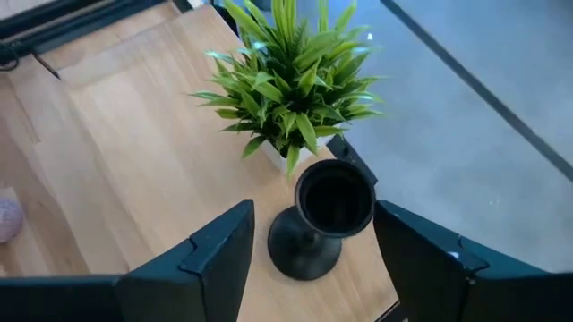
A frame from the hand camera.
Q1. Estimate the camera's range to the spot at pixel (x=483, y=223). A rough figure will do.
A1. Maybe 4 feet.

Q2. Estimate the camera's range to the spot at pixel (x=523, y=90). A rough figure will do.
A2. Maybe 5 feet.

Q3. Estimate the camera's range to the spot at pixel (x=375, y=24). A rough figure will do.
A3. Maybe 6 feet.

